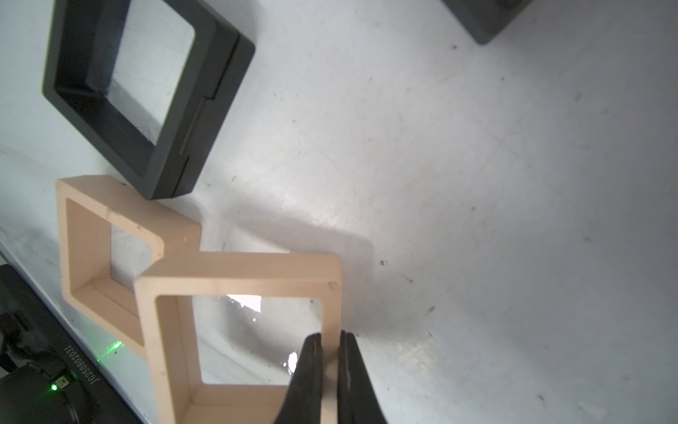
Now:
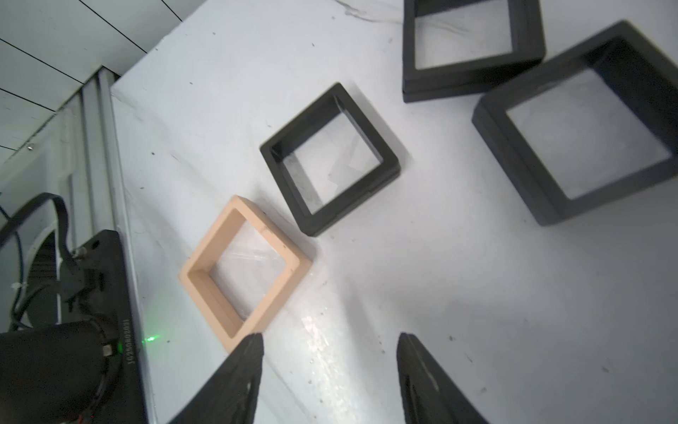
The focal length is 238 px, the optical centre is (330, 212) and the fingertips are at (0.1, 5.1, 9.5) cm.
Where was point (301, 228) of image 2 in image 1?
[143, 193]
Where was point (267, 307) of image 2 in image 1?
[157, 305]
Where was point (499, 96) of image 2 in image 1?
out of view
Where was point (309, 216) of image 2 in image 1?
[144, 173]
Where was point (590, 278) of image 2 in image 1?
[564, 108]
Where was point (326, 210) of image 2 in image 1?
[159, 155]
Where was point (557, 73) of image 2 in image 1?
out of view
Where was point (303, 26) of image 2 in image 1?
out of view
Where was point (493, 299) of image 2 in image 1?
[426, 194]
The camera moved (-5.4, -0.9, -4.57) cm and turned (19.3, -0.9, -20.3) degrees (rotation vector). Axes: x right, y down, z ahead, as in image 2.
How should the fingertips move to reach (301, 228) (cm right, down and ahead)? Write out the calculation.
Match in image 1: (143, 193)
Lens distortion: small
Without the rotation = (143, 193) rotated by (-19.3, 0.9, 20.3) degrees = (156, 210)
Shift in x = 156 − 301 = -145 px
Pixels from centre = 156 − 330 = -174 px
Depth = (focal length × move right − pixels from centre × move ahead) ÷ shift = (238 × (-5.4) − (-174) × (-4.57)) ÷ (-145) = (-1285.2 − 795.18) ÷ (-145) = -2080.38 ÷ (-145) = 14.3 cm
Right of the camera = (x − centre x) × depth ÷ focal length = (301 − 330) × 14.3 ÷ 238 = -1.7 cm
Down from the camera = (y − centre y) × depth ÷ focal length = (228 − 212) × 14.3 ÷ 238 = 1.0 cm
From the fingertips = (right, down, depth) − fingertips = (-1.7, 1.0, 14.3) − (0.1, 5.1, 9.5) = (-1.8, -4.1, 4.8) cm
Between the fingers? no
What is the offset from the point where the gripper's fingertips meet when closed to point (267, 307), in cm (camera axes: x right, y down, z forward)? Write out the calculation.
Match in image 1: (157, 305)
Lens distortion: small
Without the rotation = (157, 305) rotated by (-19.3, 0.9, 20.3) degrees = (96, 328)
Shift in x = 96 − 267 = -171 px
Pixels from centre = 96 − 330 = -234 px
Depth = (focal length × move right − pixels from centre × move ahead) ÷ shift = (238 × (-5.4) − (-234) × (-4.57)) ÷ (-171) = (-1285.2 − 1069.38) ÷ (-171) = -2354.58 ÷ (-171) = 13.8 cm
Right of the camera ≈ -3.7 cm
Down from the camera ≈ 5.2 cm
From the fingertips = (right, down, depth) − fingertips = (-3.7, 5.2, 13.8) − (0.1, 5.1, 9.5) = (-3.8, 0.1, 4.3) cm
Between the fingers? no
